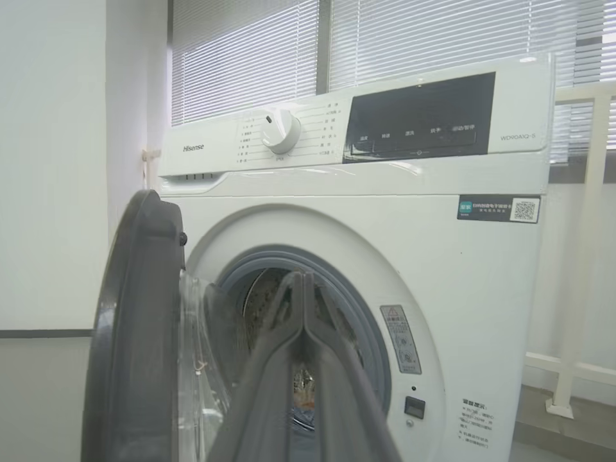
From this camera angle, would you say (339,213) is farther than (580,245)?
No

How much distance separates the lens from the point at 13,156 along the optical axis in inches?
51.86

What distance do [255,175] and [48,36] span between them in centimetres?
149.0

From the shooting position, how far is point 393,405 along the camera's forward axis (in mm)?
355

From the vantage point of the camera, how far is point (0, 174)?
4.303 ft

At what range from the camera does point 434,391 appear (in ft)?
1.07

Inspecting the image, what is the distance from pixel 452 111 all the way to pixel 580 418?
1.04 m

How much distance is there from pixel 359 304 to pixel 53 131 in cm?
166.1

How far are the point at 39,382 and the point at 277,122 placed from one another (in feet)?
4.49

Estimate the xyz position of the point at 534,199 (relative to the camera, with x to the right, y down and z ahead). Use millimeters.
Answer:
(192, -26, 271)

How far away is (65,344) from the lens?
138.8 centimetres

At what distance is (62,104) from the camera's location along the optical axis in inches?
51.18

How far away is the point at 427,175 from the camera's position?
313mm

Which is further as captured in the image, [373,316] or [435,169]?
[373,316]

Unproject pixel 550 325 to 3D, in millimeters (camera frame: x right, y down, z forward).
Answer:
(717, 279, 942)

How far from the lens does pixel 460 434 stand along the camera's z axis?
307 mm

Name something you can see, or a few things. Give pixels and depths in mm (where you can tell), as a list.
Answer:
- door (133, 321)
- railing post (582, 256): 879 mm

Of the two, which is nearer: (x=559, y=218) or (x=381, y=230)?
(x=381, y=230)
